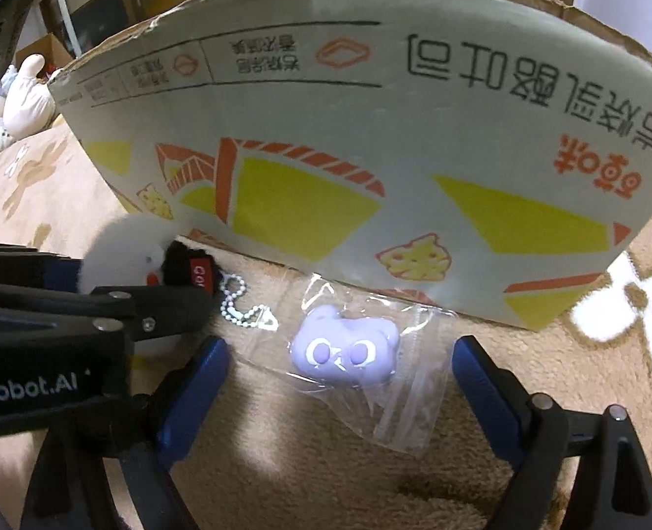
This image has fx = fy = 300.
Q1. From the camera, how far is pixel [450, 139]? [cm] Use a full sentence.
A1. The distance between the lens and pixel [450, 139] is 6.1 centimeters.

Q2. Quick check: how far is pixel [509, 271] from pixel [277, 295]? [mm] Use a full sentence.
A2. The Euclidean distance from pixel [509, 271] to pixel [277, 295] measures 94 millimeters.

